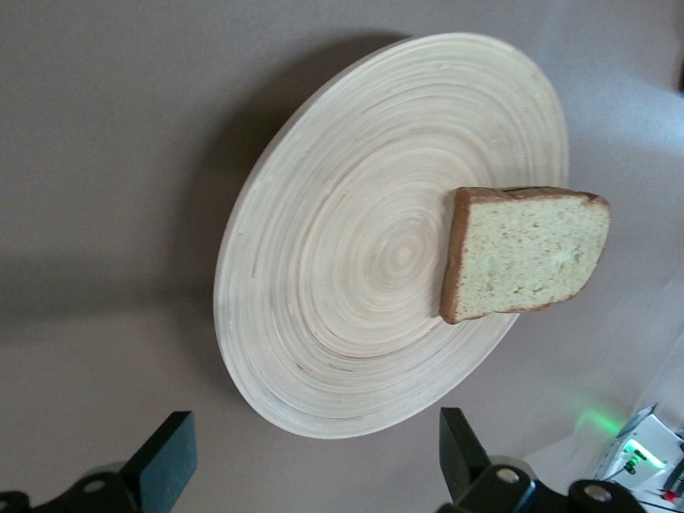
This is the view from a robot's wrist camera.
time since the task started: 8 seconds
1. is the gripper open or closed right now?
it's open.
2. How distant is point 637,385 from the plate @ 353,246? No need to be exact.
around 92 cm
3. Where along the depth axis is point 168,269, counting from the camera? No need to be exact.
around 24 cm
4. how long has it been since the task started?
8 seconds
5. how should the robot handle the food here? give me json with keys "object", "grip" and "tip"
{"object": "bread", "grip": "gentle", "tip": "hold it by the crust edges and don't squeeze, since it's soft and can squash or tear"}
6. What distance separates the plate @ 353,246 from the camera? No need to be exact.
around 29 cm
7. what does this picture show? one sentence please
a view past two dark gripper fingers of a slice of bread resting on the edge of a round, pale plate with a swirl pattern, on a plain greyish surface with a bit of equipment and a green light in the corner.
